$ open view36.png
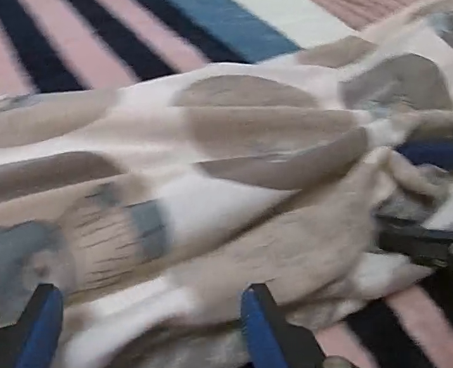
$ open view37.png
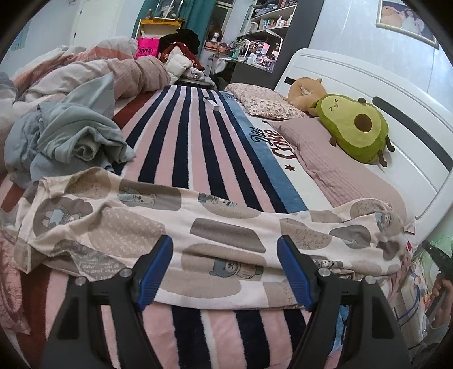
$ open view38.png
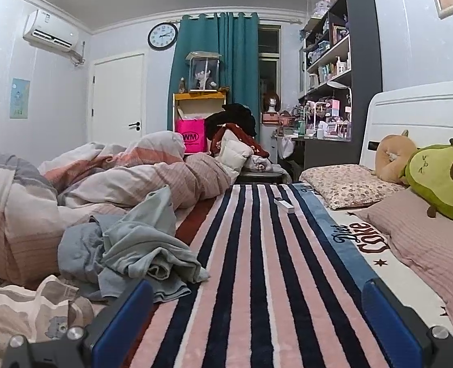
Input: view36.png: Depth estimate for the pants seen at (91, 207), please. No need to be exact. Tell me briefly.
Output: 0.14 m from the camera.
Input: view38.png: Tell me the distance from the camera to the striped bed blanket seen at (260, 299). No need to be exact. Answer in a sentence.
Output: The camera is 0.43 m from the striped bed blanket seen at (260, 299).
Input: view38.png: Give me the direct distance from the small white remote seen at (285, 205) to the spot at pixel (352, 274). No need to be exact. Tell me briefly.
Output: Approximately 0.52 m.
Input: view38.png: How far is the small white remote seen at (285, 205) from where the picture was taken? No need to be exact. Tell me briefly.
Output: Around 1.00 m.
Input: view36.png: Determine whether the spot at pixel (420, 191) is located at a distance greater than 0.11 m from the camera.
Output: yes
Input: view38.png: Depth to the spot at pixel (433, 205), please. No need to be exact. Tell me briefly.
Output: That's 0.59 m.
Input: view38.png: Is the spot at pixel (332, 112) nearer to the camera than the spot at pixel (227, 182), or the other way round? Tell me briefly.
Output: It's the spot at pixel (227, 182).
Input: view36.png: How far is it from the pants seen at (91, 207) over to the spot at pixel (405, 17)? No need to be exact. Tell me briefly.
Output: My estimate is 0.33 m.
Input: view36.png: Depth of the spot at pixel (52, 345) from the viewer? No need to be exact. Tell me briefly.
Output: Somewhere near 0.10 m.
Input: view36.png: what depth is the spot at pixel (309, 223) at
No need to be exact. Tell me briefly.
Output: 0.18 m.
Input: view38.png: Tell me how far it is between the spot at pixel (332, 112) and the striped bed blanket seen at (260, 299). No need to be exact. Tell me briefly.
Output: About 2.07 m, straight-line.
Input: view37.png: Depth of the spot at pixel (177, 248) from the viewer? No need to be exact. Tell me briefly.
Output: 0.20 m from the camera.
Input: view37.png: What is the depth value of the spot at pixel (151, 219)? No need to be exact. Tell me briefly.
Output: The spot at pixel (151, 219) sits about 0.22 m away.
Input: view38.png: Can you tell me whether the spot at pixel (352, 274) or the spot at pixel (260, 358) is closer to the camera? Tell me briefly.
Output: I'd say the spot at pixel (260, 358).
